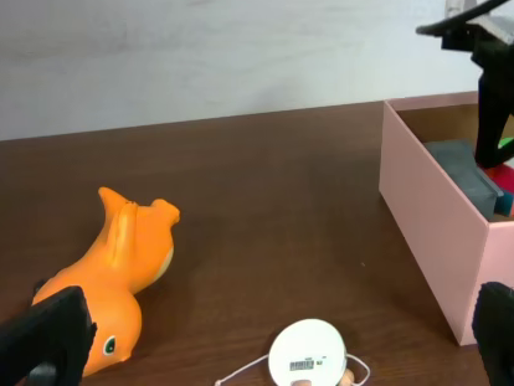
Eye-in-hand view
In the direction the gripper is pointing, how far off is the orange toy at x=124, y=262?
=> 15 centimeters
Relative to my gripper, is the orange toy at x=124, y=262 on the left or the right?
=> left
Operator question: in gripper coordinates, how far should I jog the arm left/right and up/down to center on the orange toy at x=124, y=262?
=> left: 11 centimeters, down: 11 centimeters
